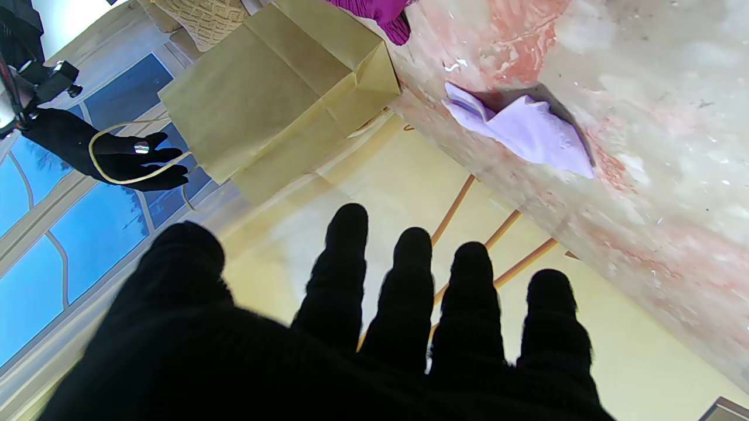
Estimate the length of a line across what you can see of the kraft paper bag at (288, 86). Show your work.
Actual size ≈ 27.3 cm
Edge pixels: (197, 162), (362, 26)
Size in pixels = sqrt((362 - 197)^2 + (162 - 26)^2) = 214 px
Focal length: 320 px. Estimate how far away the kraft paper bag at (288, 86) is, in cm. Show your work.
Depth = focal length * actual size / size in pixels = 320 * 27.3 / 214 = 40.8 cm
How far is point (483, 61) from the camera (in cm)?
26.5
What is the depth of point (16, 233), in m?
0.629
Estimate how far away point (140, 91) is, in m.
0.770
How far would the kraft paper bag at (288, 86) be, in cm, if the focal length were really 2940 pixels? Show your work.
Depth = focal length * actual size / size in pixels = 2940 * 27.3 / 214 = 375.1 cm
